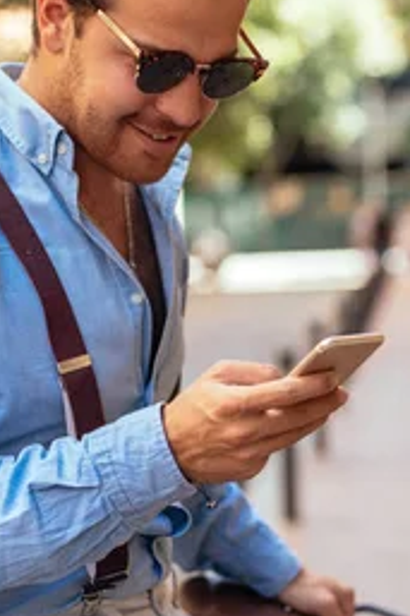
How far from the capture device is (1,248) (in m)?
1.97

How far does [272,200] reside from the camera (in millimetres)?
52480

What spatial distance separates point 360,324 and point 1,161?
1385 centimetres

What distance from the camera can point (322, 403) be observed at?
1.85 metres

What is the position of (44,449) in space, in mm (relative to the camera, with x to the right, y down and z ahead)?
(-163, 143, 1940)

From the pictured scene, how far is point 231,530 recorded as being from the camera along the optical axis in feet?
8.47

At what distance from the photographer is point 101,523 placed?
187cm

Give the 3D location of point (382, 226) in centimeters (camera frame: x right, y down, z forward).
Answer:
(324, -149, 3507)

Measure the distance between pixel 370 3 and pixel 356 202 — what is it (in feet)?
32.9

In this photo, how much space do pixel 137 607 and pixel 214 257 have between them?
36.6 m

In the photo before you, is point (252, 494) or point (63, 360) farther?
point (252, 494)

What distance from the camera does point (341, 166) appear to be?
186 ft

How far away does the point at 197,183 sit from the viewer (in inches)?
1788

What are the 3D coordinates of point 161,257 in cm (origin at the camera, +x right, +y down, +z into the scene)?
(-5, -6, 227)

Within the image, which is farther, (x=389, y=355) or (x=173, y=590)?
(x=389, y=355)

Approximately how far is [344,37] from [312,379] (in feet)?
140

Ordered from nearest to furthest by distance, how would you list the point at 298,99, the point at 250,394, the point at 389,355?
the point at 250,394, the point at 389,355, the point at 298,99

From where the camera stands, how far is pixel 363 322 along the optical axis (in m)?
16.3

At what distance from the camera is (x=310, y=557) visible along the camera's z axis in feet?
29.6

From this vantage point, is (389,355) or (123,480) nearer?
(123,480)

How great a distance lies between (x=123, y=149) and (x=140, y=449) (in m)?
0.38

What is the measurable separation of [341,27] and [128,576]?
42292 mm

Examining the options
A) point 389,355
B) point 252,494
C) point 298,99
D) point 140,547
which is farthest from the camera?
point 298,99
